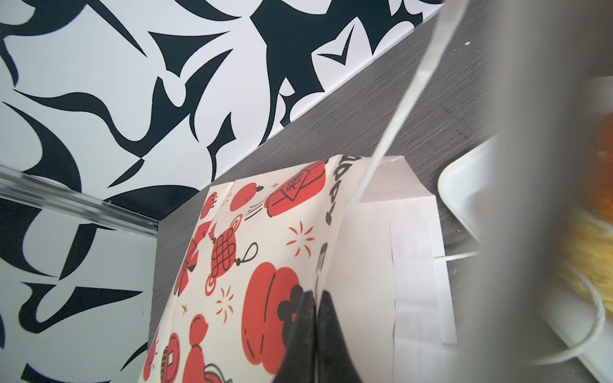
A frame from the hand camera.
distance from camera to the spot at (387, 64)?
16.2 inches

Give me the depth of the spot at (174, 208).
21.7 inches

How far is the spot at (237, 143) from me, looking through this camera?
19.2 inches

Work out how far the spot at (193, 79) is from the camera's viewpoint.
14.9 inches

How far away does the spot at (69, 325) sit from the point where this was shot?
13.9 inches

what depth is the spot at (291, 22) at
14.6 inches

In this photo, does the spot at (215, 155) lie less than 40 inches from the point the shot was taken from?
Yes

